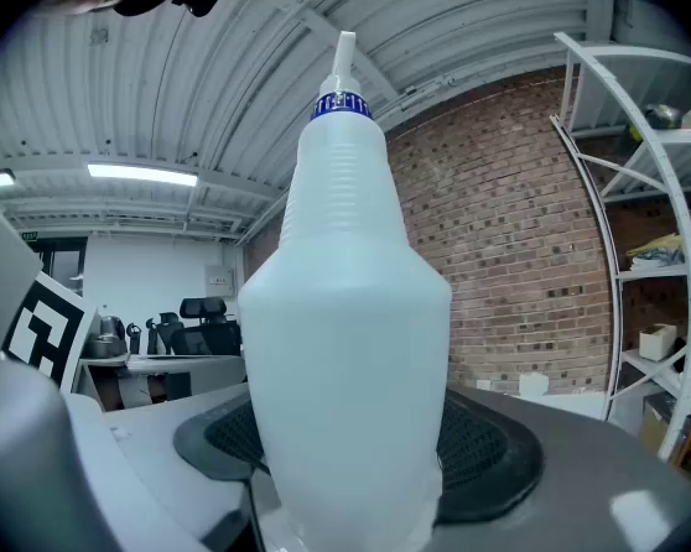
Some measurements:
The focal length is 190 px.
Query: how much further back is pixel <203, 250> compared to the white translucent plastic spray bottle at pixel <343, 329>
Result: roughly 304.9cm
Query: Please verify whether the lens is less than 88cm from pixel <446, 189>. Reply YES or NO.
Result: NO
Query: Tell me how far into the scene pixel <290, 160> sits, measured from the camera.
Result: roughly 206.5cm
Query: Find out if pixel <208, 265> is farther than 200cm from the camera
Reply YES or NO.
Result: YES
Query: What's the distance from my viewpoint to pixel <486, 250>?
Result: roughly 94.2cm
